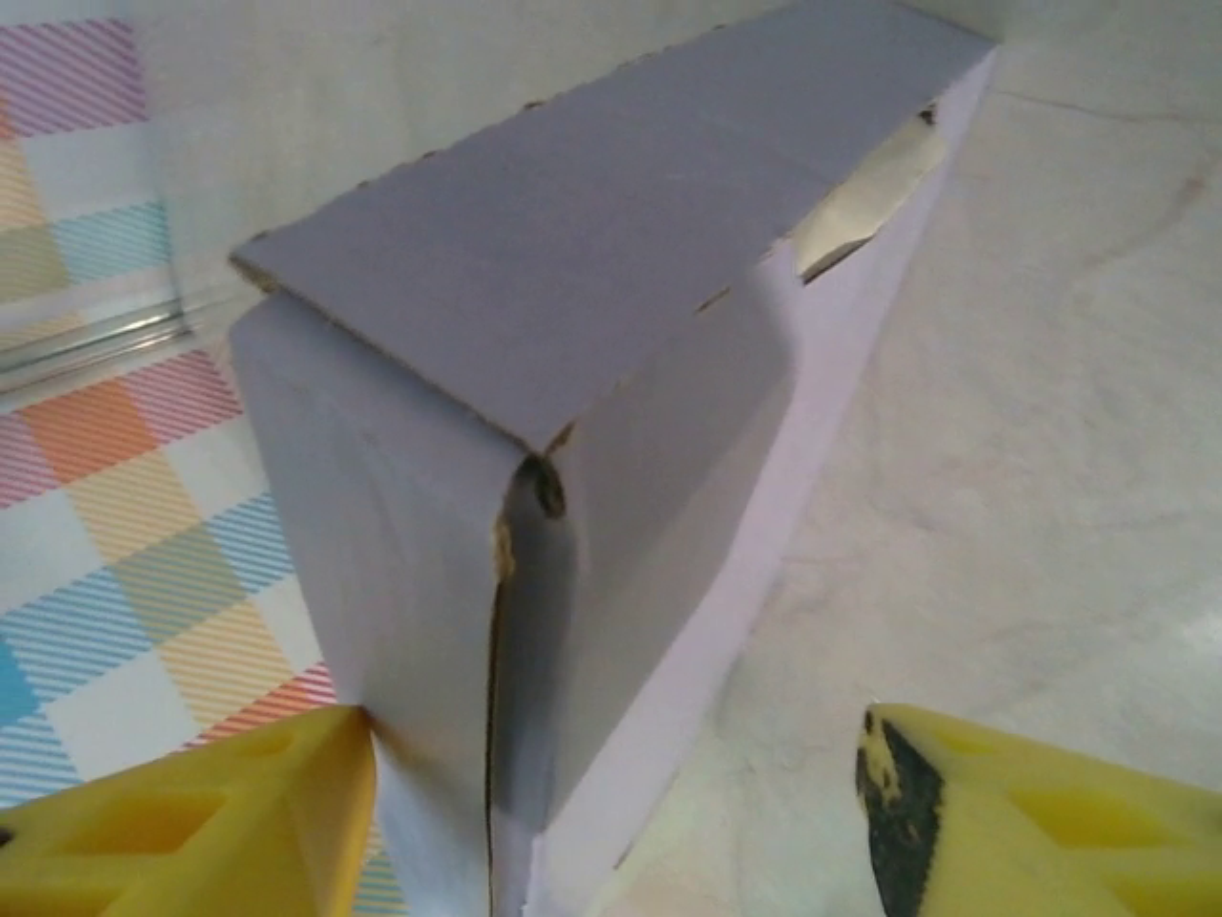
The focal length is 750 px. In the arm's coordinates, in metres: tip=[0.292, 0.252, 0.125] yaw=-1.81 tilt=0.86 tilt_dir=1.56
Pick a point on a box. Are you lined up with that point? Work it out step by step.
Box: pixel (548, 367)
Going straight down, the gripper lands at: (1022, 412)
Gap right in the image ≈ -0.001 m
Gap up in the image ≈ 0.054 m
Image right, in the arm's axes = (cos(yaw), sin(yaw)) = (cos(-1.81), sin(-1.81)) = (-0.237, -0.972)
Image up, in the arm's axes = (-sin(yaw), cos(yaw)) = (0.972, -0.237)
Move = gap right · image right + gap up · image up = -0.001 · (-0.237, -0.972) + 0.054 · (0.972, -0.237) = (0.053, -0.012) m
New position = tip + move = (0.292, 0.252) + (0.053, -0.012) = (0.345, 0.240) m
Length of the move = √(0.053² + (-0.012)²) = 0.054 m
Lined up (within 0.02 m)? 0.054 ≥ 0.02, so no
